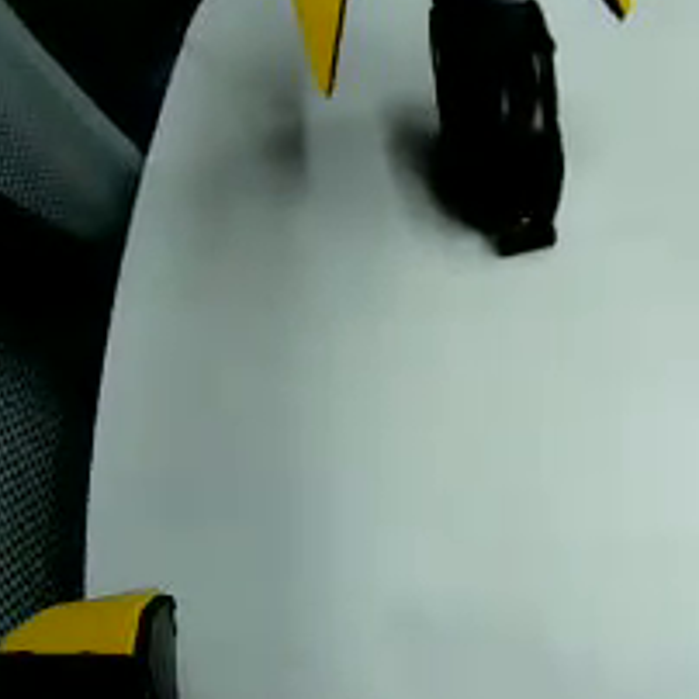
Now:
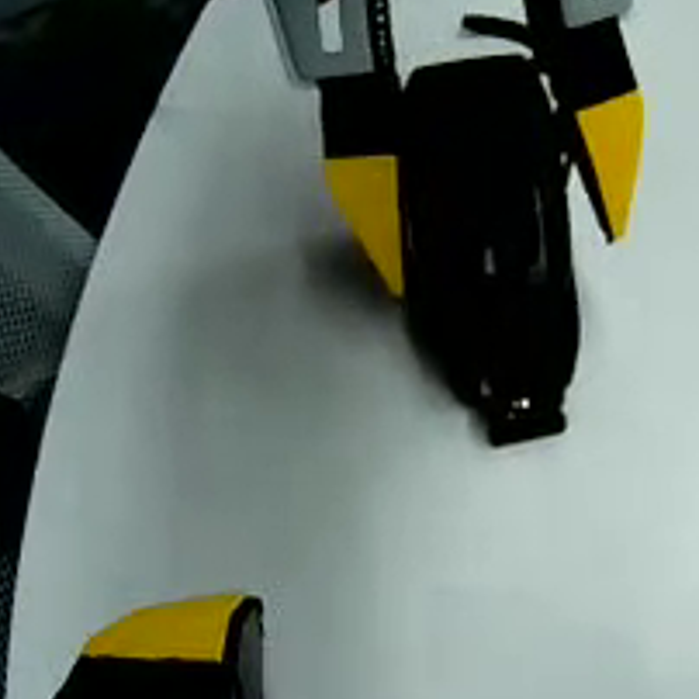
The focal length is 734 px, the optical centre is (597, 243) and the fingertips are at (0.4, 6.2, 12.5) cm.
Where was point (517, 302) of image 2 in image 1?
[521, 143]
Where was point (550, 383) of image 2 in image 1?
[545, 206]
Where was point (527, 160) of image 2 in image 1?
[533, 39]
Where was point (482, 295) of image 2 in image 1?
[496, 138]
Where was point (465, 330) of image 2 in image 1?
[481, 166]
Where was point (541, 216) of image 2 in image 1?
[538, 76]
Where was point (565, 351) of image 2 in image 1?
[555, 187]
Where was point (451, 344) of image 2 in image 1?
[463, 181]
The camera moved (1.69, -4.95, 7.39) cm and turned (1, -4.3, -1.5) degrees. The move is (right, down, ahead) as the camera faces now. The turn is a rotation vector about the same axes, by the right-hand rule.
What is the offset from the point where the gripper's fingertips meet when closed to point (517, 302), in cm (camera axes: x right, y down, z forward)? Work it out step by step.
In image 1: (521, 143)
Lens distortion: small
Without the rotation = (521, 143) rotated by (-1, 4.3, 1.5) degrees = (579, 155)
Shift in y = 155 - 302 = -147 px
Pixels from centre = 155 - 243 = -88 px
Depth = (focal length × move down - pixels from centre × move ahead) / shift = (734 × (-4.95) - (-88) × 7.39) / (-147) = (-3633.3 - (-650.32)) / (-147) = -2982.98 / (-147) = 20.3 cm
Right of the camera = (x - centre x) × depth / focal length = (517 - 597) × 20.3 / 734 = -2.2 cm
Down from the camera = (y - centre y) × depth / focal length = (302 - 243) × 20.3 / 734 = 1.6 cm
From the fingertips = (right, down, depth) - fingertips = (-2.2, 1.6, 20.3) - (0.4, 6.2, 12.5) = (-2.6, -4.6, 7.8) cm
Between the fingers? no
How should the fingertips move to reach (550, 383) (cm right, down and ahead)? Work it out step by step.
In image 1: (545, 206)
Lens distortion: small
Without the rotation = (545, 206) rotated by (-1, 4.3, 1.5) degrees = (601, 218)
Shift in y = 218 - 383 = -165 px
Pixels from centre = 218 - 243 = -25 px
Depth = (focal length × move down - pixels from centre × move ahead) / shift = (734 × (-4.95) - (-25) × 7.39) / (-165) = (-3633.3 - (-184.75)) / (-165) = -3448.55 / (-165) = 20.9 cm
Right of the camera = (x - centre x) × depth / focal length = (550 - 597) × 20.9 / 734 = -1.3 cm
Down from the camera = (y - centre y) × depth / focal length = (383 - 243) × 20.9 / 734 = 4.0 cm
From the fingertips = (right, down, depth) - fingertips = (-1.3, 4.0, 20.9) - (0.4, 6.2, 12.5) = (-1.7, -2.2, 8.4) cm
Between the fingers? no
